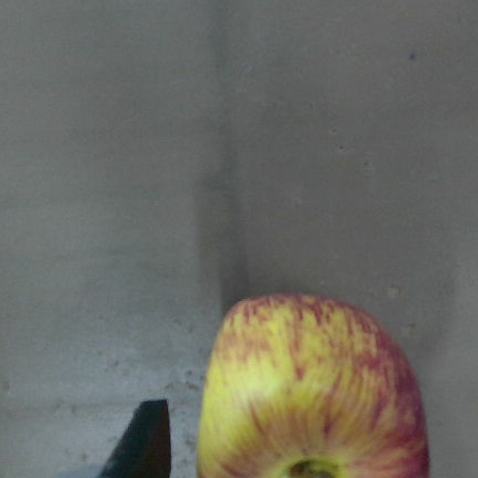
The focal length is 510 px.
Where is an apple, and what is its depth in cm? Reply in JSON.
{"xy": [311, 399], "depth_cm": 10.9}
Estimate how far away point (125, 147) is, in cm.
16.9
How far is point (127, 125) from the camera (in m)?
0.168
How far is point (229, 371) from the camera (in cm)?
11.7
